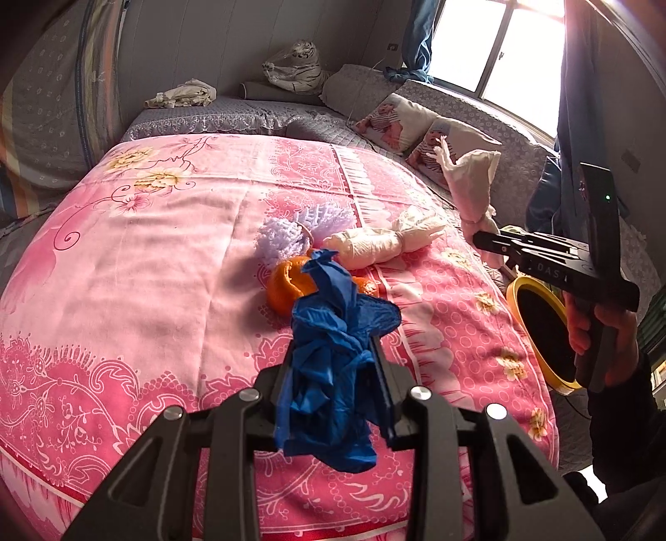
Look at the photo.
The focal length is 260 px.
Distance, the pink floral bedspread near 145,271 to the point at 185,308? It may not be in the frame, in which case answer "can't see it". 2.7 inches
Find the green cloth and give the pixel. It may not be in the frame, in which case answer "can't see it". can't see it
